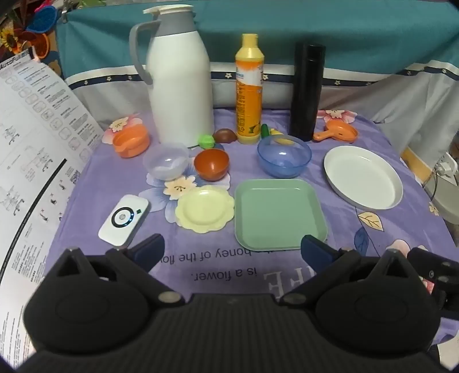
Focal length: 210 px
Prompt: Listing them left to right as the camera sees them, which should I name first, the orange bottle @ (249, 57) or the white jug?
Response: the white jug

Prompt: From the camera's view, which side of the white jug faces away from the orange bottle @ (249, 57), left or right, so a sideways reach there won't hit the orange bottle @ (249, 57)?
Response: left

